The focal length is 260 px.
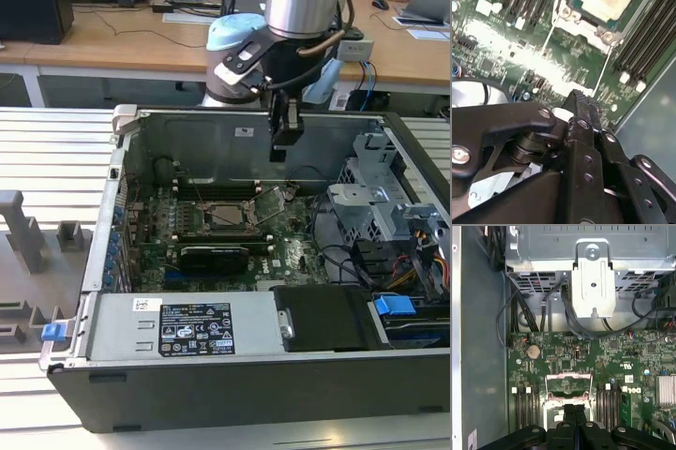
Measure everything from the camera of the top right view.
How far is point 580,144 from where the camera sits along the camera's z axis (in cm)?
9.9

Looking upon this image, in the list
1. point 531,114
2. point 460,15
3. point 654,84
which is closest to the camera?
point 531,114

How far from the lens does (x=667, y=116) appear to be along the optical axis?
0.228 m

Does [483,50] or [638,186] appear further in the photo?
[483,50]

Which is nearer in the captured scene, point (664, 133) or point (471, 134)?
point (471, 134)

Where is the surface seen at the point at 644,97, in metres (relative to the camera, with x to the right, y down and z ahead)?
(0.087, -0.015, 0.281)

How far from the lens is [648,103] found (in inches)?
10.60

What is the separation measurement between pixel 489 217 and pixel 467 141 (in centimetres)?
2.5

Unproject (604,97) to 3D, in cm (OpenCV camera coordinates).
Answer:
(4.5, -1.7, 29.0)

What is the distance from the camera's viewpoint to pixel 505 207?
64 millimetres

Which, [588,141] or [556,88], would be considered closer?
[588,141]

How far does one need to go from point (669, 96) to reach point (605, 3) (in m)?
0.104

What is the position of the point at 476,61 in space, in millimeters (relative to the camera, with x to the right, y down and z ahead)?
(-92, -53, 272)

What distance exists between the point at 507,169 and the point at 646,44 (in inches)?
8.23

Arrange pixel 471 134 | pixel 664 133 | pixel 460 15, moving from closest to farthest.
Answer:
pixel 471 134 < pixel 664 133 < pixel 460 15

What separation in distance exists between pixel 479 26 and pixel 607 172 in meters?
0.209

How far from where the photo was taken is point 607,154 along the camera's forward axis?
4.47 inches

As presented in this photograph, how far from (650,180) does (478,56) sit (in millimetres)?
222

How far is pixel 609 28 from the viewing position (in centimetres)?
24.9

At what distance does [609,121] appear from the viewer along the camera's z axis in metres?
0.306

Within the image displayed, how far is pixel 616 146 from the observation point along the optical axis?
125 millimetres

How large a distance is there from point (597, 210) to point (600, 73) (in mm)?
220

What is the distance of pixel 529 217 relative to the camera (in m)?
0.065
